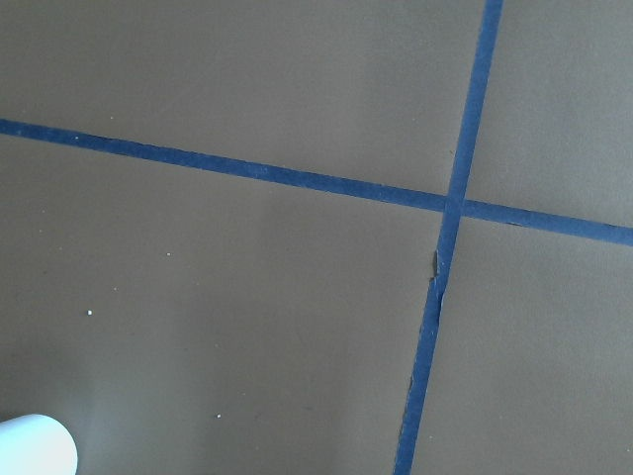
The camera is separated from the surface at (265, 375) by 28.9 centimetres.
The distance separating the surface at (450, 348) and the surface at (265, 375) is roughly 11.6 centimetres.
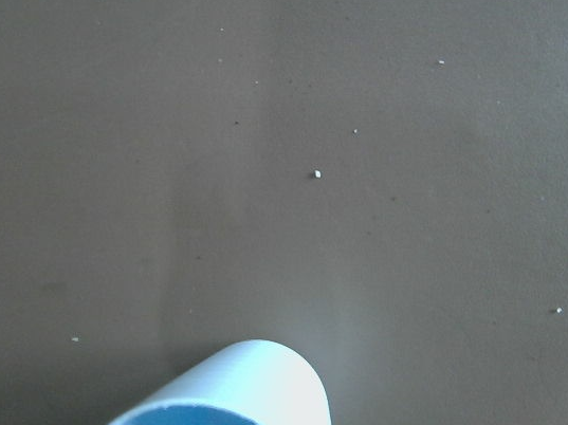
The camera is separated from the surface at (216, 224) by 21.4 centimetres.
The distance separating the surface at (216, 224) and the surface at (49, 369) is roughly 10.8 centimetres.
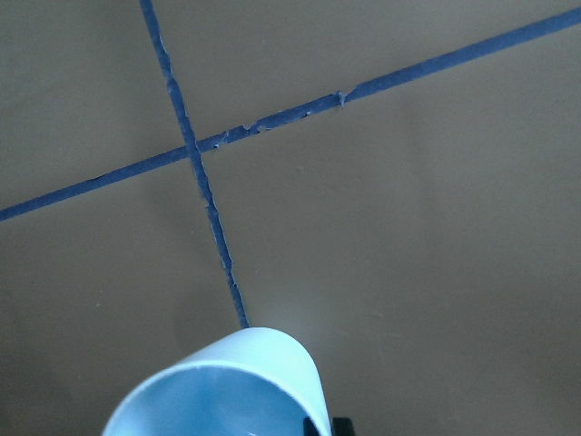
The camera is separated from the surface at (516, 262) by 29.5 centimetres.
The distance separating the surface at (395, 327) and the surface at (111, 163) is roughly 27.1 centimetres.
